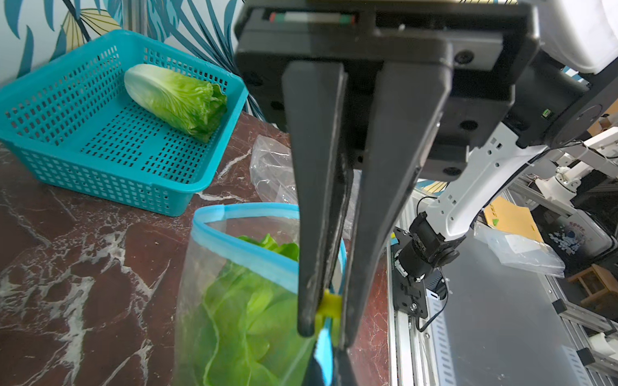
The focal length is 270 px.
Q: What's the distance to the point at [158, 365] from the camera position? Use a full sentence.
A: The point at [158, 365] is at a depth of 329 millimetres.
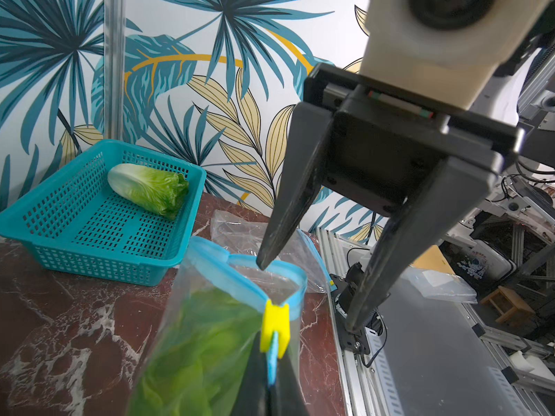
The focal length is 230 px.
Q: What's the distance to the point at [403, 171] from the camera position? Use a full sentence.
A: The point at [403, 171] is at a depth of 125 millimetres.
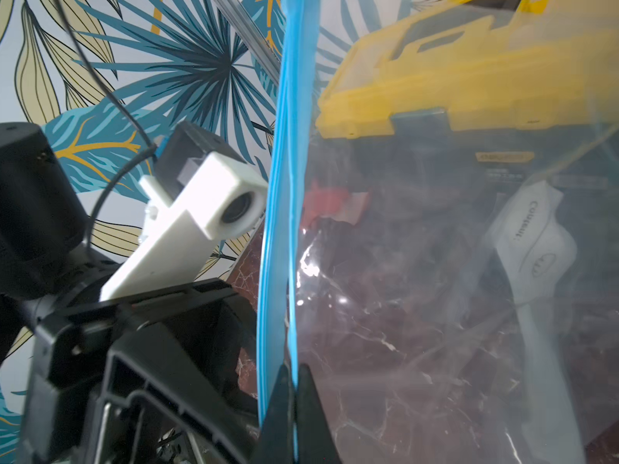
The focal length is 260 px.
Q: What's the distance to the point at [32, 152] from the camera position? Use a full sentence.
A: The point at [32, 152] is at a depth of 121 millimetres.
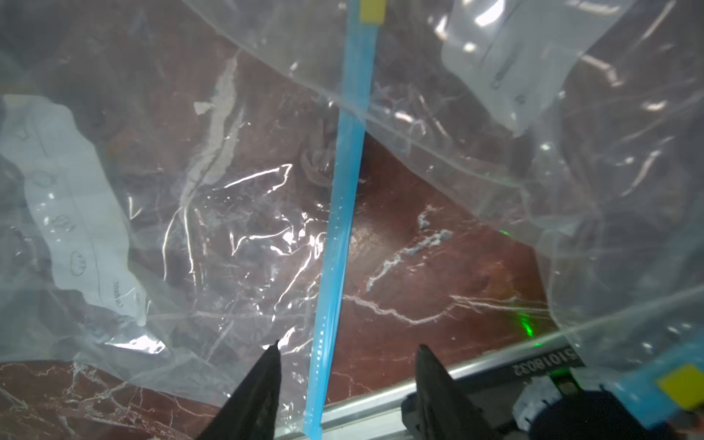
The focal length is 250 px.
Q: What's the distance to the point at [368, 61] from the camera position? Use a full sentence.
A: The point at [368, 61] is at a depth of 102 millimetres.
